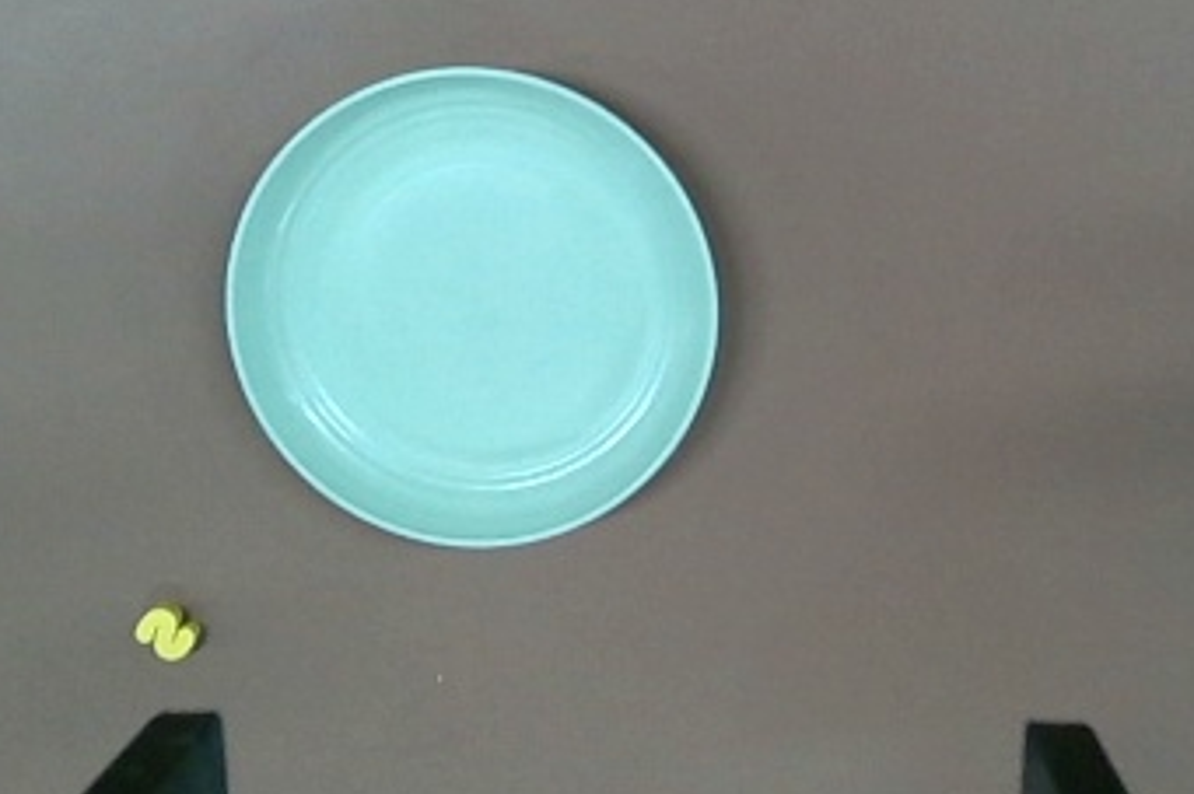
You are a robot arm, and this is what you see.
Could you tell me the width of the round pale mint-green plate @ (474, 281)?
19.7 cm
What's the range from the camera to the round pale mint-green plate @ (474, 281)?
56.6 cm
